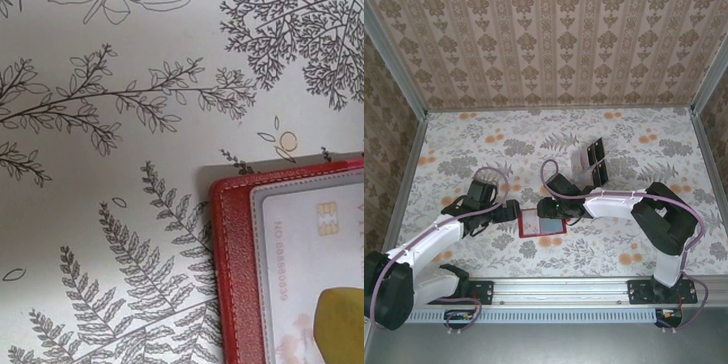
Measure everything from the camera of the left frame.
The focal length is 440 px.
whats the distance gripper tips -> the pale VIP card seen at (x=323, y=245)
=> Around 3.6 inches to the pale VIP card seen at (x=323, y=245).
